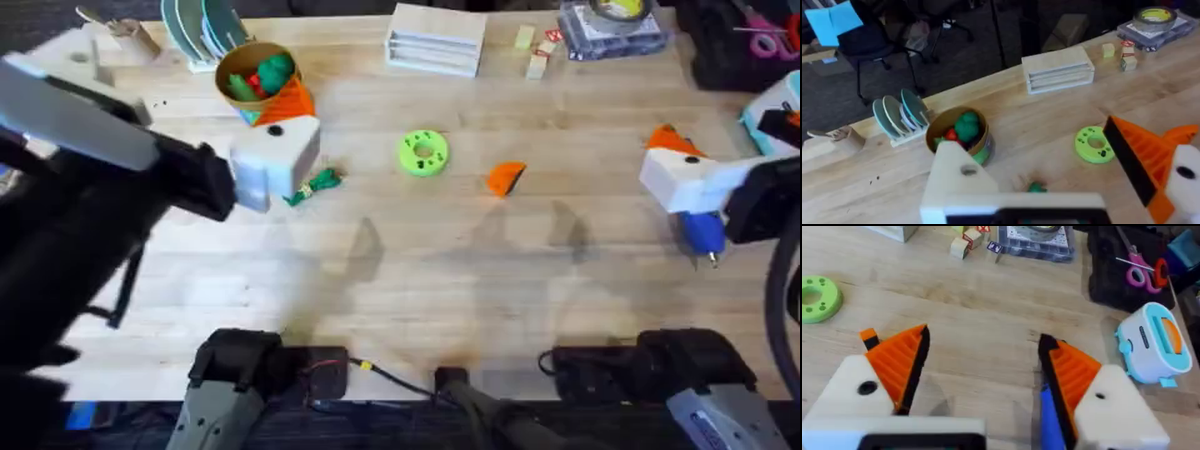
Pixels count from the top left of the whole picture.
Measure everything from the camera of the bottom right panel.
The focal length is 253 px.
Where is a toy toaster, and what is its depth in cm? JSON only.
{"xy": [1151, 342], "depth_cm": 43.0}
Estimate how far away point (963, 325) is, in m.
0.474
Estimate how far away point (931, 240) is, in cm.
56.4
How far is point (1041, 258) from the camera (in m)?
0.596
